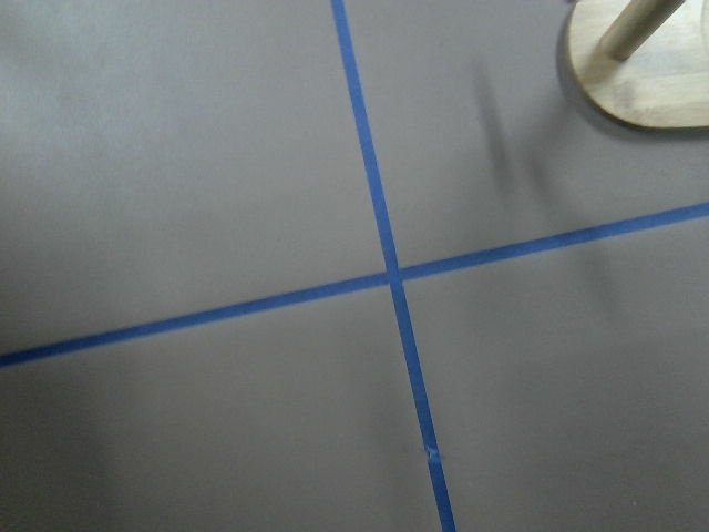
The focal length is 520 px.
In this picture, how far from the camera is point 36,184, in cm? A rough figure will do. 42 cm
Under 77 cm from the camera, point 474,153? yep
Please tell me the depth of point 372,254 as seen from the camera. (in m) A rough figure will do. 0.39 m
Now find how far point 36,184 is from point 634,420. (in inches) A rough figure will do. 19 in
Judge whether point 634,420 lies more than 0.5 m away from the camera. nope
